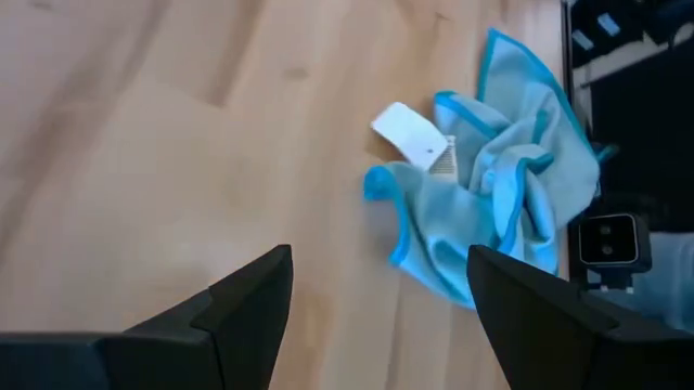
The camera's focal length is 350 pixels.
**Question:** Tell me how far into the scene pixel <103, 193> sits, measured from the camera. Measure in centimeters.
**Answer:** 15.2 cm

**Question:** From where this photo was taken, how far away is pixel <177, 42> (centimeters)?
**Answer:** 18.2 cm

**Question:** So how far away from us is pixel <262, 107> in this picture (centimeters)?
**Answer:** 19.9 cm

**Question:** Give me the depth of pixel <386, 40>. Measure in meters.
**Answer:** 0.262 m

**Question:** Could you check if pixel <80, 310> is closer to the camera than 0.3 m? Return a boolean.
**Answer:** true

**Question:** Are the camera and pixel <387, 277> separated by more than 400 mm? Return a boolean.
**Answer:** false

